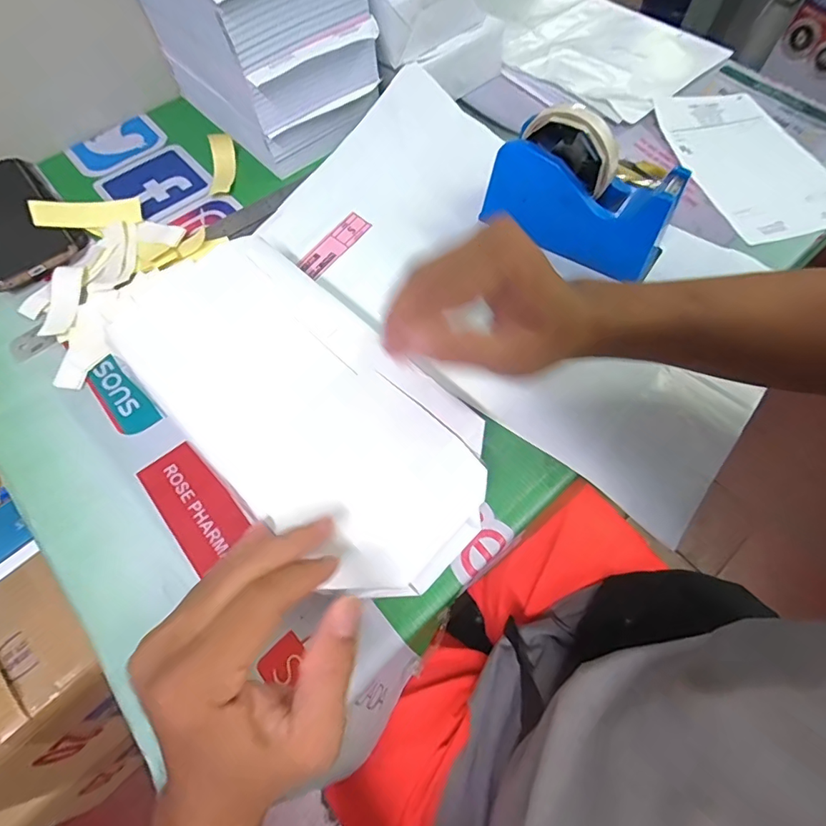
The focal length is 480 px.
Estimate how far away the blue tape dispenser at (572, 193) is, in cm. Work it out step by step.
Opposite edges: (499, 149), (667, 225)
True span: about 15.3 cm
Apparent span = sqrt((667 - 499)^2 + (225 - 149)^2) = 184 px
Distance from the camera = focal length * true span / apparent span = 480 * 15.3 / 184 = 39.9 cm
